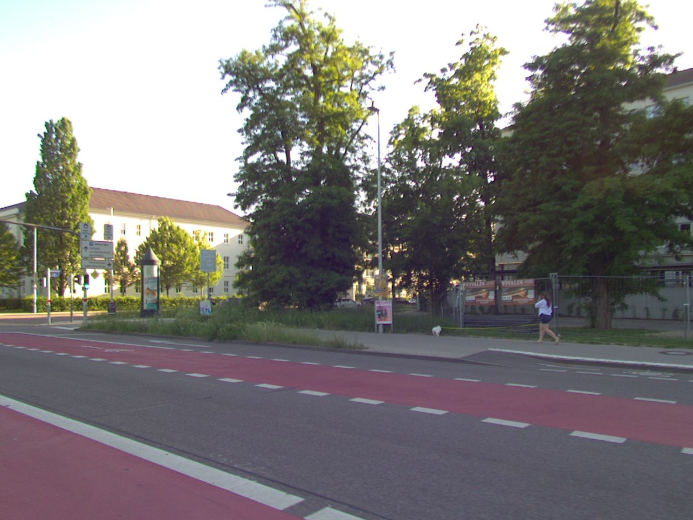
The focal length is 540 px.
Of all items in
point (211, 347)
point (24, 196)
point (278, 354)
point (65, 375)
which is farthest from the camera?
point (24, 196)

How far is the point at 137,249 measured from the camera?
68784 mm

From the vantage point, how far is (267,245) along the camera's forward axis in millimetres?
27584

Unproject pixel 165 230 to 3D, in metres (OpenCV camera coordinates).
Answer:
(-23.92, -3.78, 70.21)

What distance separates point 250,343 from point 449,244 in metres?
9.39

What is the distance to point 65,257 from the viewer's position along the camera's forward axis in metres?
57.1

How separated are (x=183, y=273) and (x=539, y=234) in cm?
5252

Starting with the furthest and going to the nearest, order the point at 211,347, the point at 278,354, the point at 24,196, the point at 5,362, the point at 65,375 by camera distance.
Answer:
the point at 24,196, the point at 211,347, the point at 278,354, the point at 5,362, the point at 65,375

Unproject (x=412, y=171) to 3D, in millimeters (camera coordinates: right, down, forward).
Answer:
(2833, -3720, 23754)

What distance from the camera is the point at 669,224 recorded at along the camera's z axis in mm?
22300

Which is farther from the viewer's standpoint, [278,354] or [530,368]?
[278,354]

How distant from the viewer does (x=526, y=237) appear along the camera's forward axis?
25.0 metres

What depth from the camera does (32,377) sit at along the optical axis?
948 cm

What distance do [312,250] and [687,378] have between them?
63.6 ft

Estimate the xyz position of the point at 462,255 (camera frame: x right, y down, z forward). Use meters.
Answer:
(4.49, -0.16, 21.28)

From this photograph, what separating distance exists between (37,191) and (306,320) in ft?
158

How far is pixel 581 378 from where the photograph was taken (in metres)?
10.5

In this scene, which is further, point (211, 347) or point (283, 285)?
point (283, 285)

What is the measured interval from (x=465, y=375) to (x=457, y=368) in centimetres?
115

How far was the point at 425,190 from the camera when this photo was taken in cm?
2305

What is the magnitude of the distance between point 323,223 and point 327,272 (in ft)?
9.54

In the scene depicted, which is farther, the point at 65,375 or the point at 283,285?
the point at 283,285

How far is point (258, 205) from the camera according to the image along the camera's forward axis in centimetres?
3370
